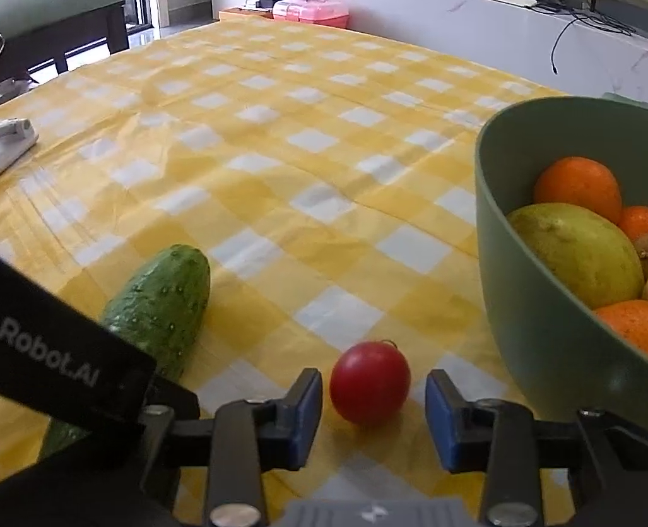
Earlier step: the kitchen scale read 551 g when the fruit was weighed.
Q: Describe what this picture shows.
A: A robot gripper reaches over a table with a yellow and white checked cloth, where a small tomato, a cucumber and a green bowl of fruit are sitting.
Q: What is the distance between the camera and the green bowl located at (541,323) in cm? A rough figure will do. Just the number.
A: 12
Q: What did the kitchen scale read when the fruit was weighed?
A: The kitchen scale read 551 g.
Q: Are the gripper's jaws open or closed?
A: The gripper's jaws are open.
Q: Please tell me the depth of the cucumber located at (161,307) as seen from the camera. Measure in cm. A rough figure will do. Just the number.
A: 17
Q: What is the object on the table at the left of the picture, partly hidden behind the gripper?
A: It is a green cucumber.
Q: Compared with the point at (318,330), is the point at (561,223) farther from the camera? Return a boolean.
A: false
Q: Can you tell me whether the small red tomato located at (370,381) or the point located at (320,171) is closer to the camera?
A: small red tomato
